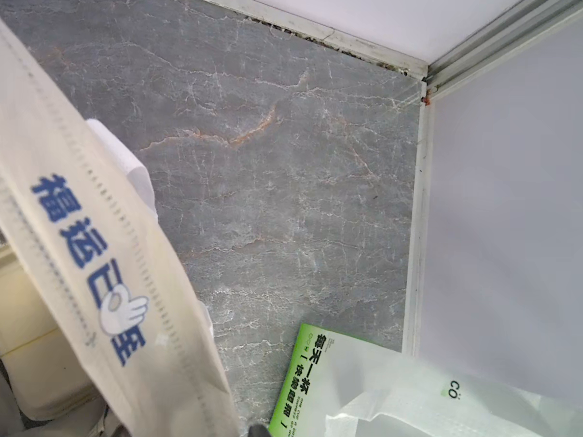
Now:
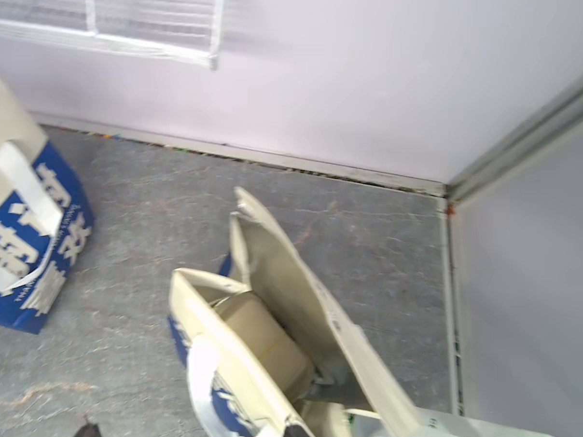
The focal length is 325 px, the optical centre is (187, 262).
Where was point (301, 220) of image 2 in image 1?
[263, 97]
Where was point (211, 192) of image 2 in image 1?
[136, 41]
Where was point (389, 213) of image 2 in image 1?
[367, 96]
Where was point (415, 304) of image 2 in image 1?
[384, 213]
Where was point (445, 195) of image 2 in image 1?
[426, 79]
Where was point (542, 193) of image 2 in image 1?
[547, 77]
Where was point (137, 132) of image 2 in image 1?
out of view
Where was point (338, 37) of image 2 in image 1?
out of view
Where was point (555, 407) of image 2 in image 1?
[508, 324]
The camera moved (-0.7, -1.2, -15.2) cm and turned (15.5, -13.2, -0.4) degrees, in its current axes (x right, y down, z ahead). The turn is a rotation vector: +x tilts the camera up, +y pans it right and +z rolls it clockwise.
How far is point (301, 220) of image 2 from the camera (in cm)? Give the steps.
In image 1: (263, 97)
Lens distortion: small, but non-square pixels can throw off triangulation
Depth ~ 55.8 cm
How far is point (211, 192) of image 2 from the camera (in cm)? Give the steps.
In image 1: (136, 41)
Lens distortion: small, but non-square pixels can throw off triangulation
Depth ~ 57.4 cm
